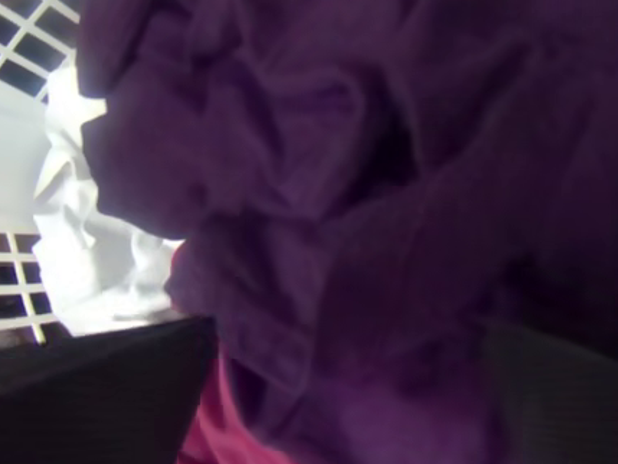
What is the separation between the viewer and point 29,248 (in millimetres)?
292

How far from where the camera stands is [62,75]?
0.885 feet

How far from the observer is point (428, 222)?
126 mm

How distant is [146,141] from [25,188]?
127 mm

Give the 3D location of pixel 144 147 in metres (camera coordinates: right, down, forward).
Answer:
(-0.079, -0.039, 0.227)

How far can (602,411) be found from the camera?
0.209ft

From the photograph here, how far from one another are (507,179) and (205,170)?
5.20 inches

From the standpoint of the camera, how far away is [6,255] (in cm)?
26.9

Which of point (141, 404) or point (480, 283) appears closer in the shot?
point (141, 404)

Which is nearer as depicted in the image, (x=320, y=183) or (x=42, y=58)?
(x=320, y=183)

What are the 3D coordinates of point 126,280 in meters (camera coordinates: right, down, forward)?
(-0.097, 0.026, 0.251)

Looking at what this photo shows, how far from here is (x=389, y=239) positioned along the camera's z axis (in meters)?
0.13

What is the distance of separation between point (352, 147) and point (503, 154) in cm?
5.0

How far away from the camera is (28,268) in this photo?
0.938 feet

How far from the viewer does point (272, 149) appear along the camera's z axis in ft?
0.57

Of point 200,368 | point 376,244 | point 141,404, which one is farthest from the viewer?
point 376,244

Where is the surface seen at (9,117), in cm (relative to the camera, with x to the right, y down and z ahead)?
(-19.2, -6.9, 26.9)

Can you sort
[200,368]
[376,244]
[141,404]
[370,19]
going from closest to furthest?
[141,404] → [200,368] → [376,244] → [370,19]

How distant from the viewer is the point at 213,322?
0.12 metres

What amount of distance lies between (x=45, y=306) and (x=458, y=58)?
274 mm

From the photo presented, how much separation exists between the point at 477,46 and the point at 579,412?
11.3 centimetres

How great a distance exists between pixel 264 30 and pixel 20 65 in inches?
7.06

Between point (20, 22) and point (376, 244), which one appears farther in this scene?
point (20, 22)
